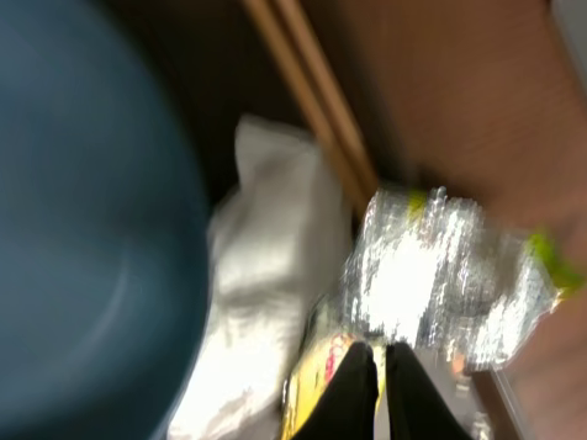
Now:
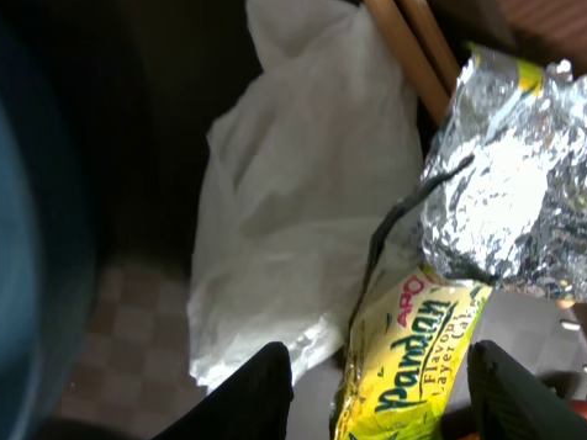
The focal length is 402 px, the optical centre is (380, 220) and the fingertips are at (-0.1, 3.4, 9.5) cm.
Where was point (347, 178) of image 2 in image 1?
[296, 266]
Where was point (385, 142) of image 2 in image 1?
[327, 239]
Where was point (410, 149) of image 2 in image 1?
[345, 242]
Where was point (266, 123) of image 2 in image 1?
[241, 225]
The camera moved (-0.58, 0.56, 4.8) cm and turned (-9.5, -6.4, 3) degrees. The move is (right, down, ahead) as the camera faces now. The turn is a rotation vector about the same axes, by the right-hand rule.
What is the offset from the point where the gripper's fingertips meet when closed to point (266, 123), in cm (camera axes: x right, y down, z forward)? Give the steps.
In image 1: (241, 225)
Lens distortion: small
Without the rotation = (241, 225) rotated by (9.5, 6.4, -3) degrees = (287, 165)
Disparity in y = 165 − 123 = 42 px
Pixels from centre = 165 − 220 = -55 px
Depth = (focal length × move down − pixels from centre × move ahead) ÷ disparity = (402 × 0.56 − (-55) × 4.8) ÷ 42 = (225.12 − (-264)) ÷ 42 = 489.12 ÷ 42 = 11.6 cm
Right of the camera = (x − centre x) × depth ÷ focal length = (266 − 380) × 11.6 ÷ 402 = -3.3 cm
Down from the camera = (y − centre y) × depth ÷ focal length = (123 − 220) × 11.6 ÷ 402 = -2.8 cm
From the fingertips = (right, down, depth) − fingertips = (-3.3, -2.8, 11.6) − (-0.1, 3.4, 9.5) = (-3.2, -6.2, 2.1) cm
If I closed now, would that point be between the fingertips? no
